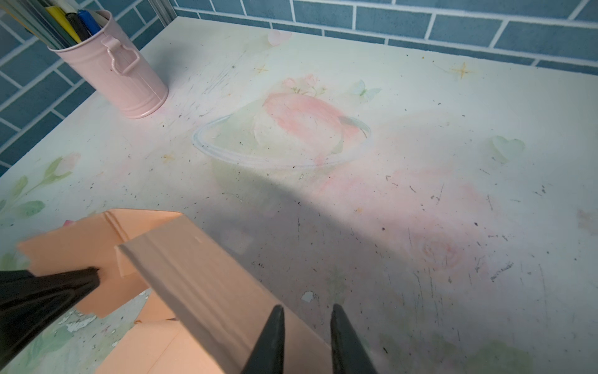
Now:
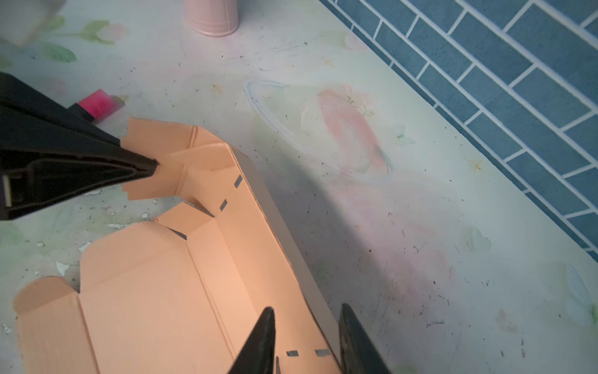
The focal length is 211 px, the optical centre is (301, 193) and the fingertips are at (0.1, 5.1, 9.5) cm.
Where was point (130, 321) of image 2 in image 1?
out of view
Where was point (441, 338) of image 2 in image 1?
[517, 285]
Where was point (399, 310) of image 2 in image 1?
[449, 278]
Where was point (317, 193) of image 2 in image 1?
[300, 200]
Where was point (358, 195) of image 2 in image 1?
[345, 176]
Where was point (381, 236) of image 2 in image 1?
[389, 206]
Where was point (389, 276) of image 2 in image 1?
[418, 246]
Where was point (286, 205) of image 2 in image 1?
[274, 229]
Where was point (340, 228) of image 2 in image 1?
[340, 222]
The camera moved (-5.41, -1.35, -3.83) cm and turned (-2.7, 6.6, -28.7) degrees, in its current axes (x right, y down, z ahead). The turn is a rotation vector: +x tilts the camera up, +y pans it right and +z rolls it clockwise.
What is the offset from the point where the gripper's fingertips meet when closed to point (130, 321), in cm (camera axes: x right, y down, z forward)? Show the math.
Same point in image 1: out of view, so can't triangulate
Depth: about 21.0 cm
Right of the camera: about -17.2 cm
Down from the camera: about 11.8 cm
Offset = (right, down, depth) - fingertips = (-17.2, 11.8, 21.0) - (0.1, 5.1, 9.5) = (-17.3, 6.7, 11.5) cm
Would the fingertips close on that exact spot? no
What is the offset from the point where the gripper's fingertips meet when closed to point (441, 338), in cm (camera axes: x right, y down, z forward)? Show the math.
Same point in image 1: (517, 285)
Lens distortion: small, but non-square pixels can throw off triangulation
Depth: about 26.4 cm
Right of the camera: about 17.5 cm
Down from the camera: about 16.9 cm
Offset = (right, down, depth) - fingertips = (17.5, 16.9, 26.4) - (0.1, 5.1, 9.5) = (17.4, 11.8, 16.9) cm
Would the fingertips close on that exact spot? no
